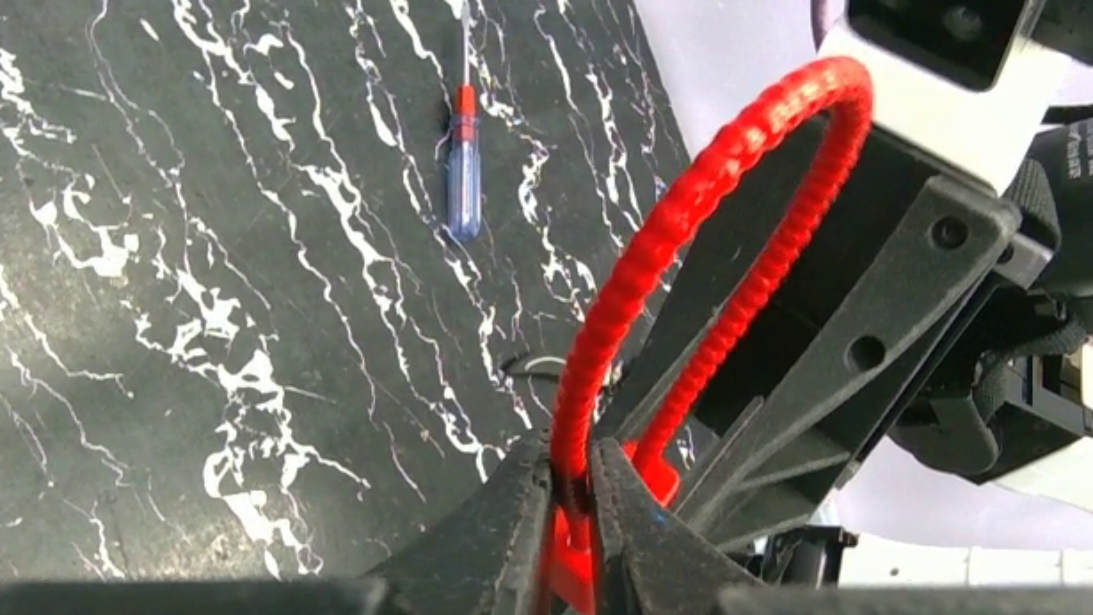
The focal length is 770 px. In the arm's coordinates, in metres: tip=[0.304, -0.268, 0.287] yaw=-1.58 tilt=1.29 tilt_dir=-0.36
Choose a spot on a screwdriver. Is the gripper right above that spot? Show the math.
Screwdriver: at (461, 125)
Going straight down, the gripper lands at: (81, 501)
Error right in the image ≈ 0.179 m
Error up in the image ≈ 0.252 m
Image right, in the arm's axes = (cos(yaw), sin(yaw)) = (cos(-1.58), sin(-1.58)) = (-0.009, -1.000)
Image up, in the arm's axes = (-sin(yaw), cos(yaw)) = (1.000, -0.009)
Move = error right × image right + error up × image up = 0.179 × (-0.009, -1.000) + 0.252 × (1.000, -0.009) = (0.250, -0.181) m
Goal = tip + move = (0.304, -0.268) + (0.250, -0.181) = (0.554, -0.449) m
Distance to move = √(0.250² + (-0.181)²) = 0.309 m
Lined up (within 0.02 m)? 0.309 ≥ 0.02, so no
